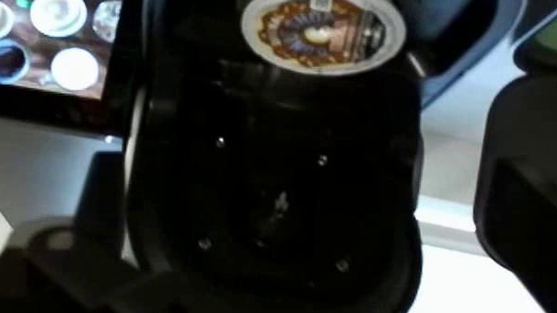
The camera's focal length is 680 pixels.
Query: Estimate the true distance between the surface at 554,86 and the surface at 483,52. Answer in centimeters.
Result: approx. 18.2 cm
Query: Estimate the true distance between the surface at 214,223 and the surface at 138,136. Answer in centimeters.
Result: approx. 4.6 cm
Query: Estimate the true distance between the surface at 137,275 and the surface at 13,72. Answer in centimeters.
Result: approx. 18.8 cm
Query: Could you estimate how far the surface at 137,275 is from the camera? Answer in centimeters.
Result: approx. 9.9 cm
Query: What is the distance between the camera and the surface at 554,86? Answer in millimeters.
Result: approx. 403 mm
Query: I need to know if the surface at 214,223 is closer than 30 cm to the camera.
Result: yes
